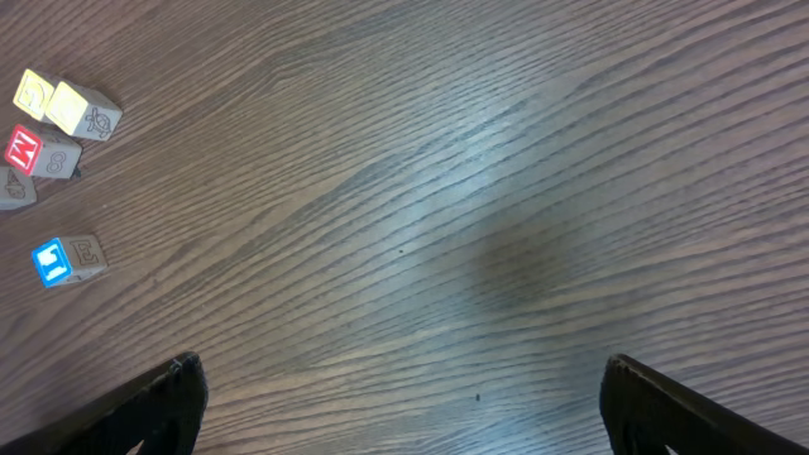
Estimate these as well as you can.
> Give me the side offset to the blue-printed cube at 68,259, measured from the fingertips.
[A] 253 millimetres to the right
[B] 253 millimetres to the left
B
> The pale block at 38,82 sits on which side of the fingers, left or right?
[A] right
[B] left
B
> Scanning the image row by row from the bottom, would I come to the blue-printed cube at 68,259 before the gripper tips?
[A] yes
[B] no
B
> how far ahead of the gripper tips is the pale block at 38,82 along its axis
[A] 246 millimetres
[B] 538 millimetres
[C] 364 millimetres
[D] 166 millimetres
A
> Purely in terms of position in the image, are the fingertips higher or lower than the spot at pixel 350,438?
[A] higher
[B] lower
A
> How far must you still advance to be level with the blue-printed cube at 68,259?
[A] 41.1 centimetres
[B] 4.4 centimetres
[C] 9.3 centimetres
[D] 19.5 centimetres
D
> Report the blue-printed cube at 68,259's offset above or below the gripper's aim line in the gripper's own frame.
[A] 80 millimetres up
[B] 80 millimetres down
B
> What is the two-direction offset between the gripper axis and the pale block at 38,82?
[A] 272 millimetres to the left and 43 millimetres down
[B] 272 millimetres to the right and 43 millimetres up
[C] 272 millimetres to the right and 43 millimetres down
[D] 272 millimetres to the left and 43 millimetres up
D
